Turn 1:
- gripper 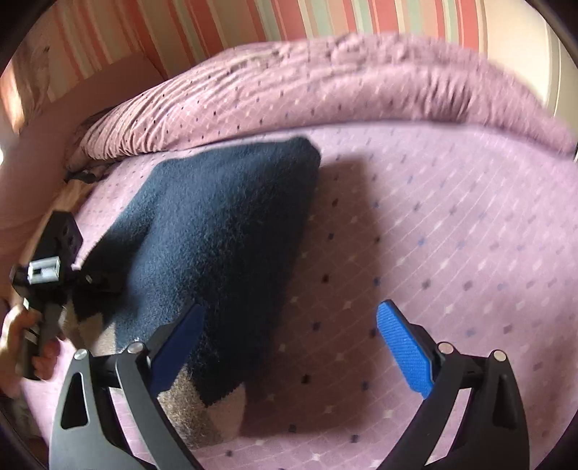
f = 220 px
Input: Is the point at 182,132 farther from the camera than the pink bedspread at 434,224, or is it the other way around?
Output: point at 182,132
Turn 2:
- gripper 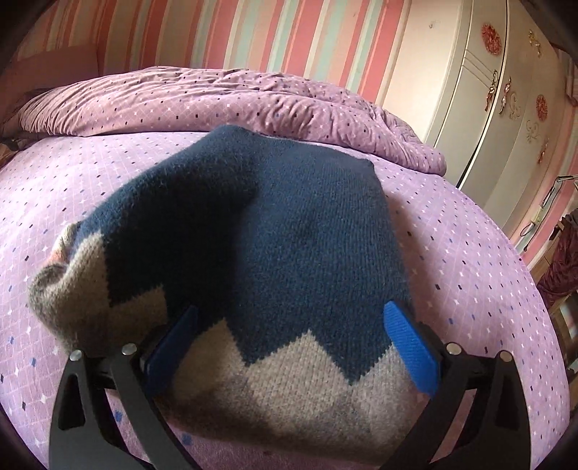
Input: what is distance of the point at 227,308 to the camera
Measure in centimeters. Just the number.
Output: 10.2
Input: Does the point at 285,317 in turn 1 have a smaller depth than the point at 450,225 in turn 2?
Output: Yes.
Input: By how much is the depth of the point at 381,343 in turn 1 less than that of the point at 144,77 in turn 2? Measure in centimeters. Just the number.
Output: 29.2
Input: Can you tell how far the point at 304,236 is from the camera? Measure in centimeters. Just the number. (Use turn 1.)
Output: 25.5
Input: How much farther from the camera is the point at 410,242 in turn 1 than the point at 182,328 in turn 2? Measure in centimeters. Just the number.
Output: 13.6
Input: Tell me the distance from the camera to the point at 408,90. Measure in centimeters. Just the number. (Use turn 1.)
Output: 31.6
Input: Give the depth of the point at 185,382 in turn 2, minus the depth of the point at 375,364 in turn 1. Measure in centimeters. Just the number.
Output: -8.6
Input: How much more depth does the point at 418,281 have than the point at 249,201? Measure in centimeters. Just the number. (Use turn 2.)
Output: 7.9
